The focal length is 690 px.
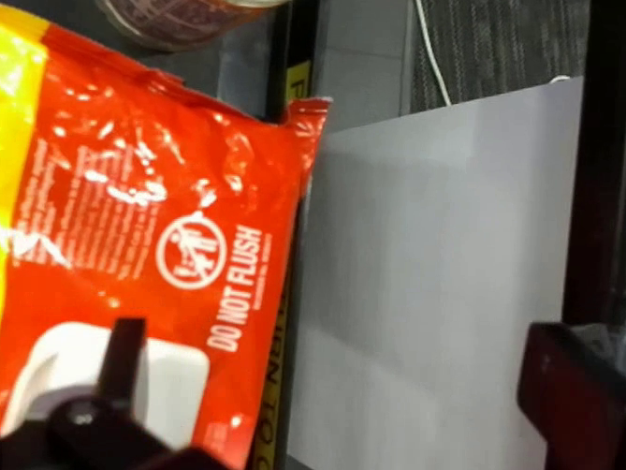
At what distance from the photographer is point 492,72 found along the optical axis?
4.301 feet

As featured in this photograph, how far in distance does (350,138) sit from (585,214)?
18.2 centimetres

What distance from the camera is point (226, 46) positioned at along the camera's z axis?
28.2 centimetres

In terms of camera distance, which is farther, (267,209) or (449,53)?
(449,53)

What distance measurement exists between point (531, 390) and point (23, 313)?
13.6 cm

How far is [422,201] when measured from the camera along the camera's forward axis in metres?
0.367

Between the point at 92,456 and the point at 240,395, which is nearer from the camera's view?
the point at 92,456

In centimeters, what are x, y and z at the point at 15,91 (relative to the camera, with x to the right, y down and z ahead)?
(-8.5, -4.1, 18.8)

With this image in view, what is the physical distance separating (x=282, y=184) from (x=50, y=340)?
95 millimetres

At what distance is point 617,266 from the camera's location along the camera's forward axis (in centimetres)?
23.9

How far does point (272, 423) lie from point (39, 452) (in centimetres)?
17.6

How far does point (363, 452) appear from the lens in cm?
38.9

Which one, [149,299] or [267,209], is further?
[267,209]

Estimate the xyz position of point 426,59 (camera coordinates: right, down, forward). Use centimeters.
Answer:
(19.0, -30.2, 124.4)

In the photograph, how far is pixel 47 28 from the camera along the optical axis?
0.645ft

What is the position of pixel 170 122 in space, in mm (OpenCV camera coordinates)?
(-46, -36, 219)

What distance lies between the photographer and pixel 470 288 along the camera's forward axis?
338mm

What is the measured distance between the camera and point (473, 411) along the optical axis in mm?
333

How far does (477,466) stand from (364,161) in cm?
17.2

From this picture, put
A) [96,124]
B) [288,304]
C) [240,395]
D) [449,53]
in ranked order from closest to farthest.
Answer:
1. [96,124]
2. [240,395]
3. [288,304]
4. [449,53]

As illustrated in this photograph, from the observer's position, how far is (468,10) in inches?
50.47

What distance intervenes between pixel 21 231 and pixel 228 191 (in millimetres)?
69

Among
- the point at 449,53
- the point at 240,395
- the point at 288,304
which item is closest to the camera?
the point at 240,395
